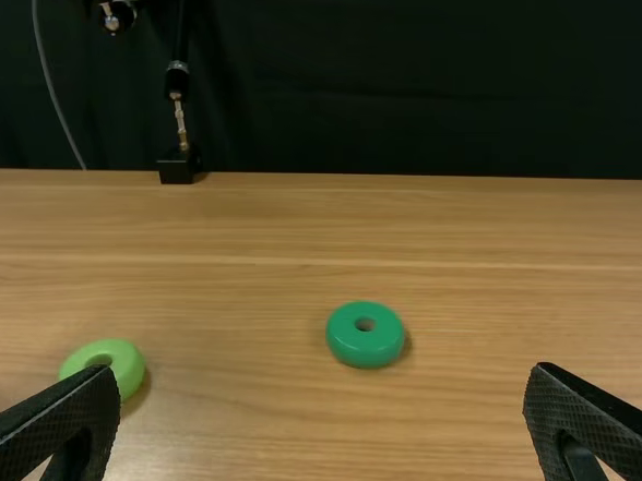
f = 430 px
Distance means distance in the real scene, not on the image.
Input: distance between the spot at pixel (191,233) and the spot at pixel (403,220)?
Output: 243 mm.
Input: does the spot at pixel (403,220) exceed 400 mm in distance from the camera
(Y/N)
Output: Y.
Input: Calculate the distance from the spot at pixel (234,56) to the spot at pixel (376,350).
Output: 545 mm.
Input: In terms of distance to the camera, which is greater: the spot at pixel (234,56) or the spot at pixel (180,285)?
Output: The spot at pixel (234,56).
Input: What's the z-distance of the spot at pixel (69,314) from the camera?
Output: 356 mm.
